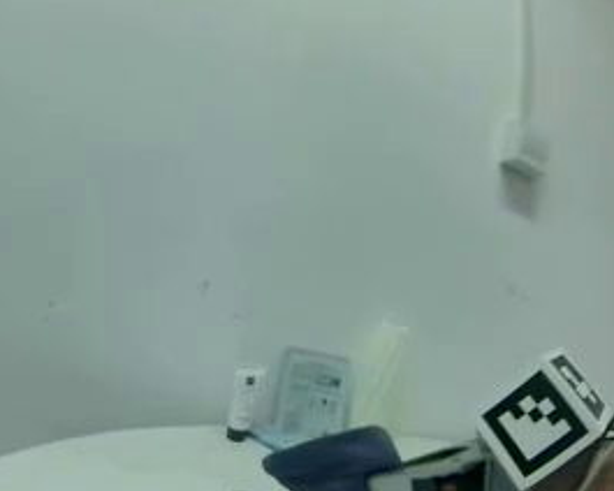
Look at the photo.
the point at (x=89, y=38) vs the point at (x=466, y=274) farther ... The point at (x=466, y=274)
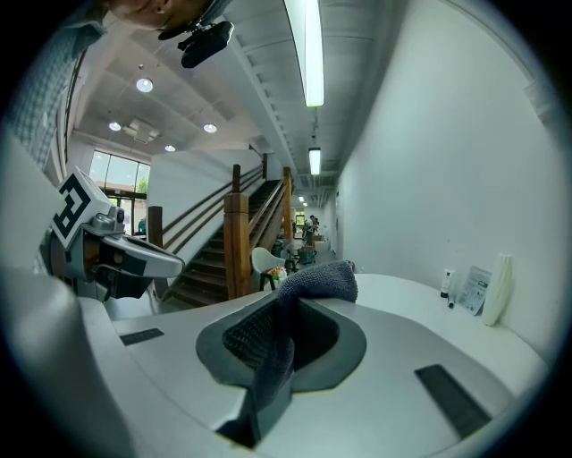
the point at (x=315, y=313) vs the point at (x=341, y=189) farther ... The point at (x=341, y=189)
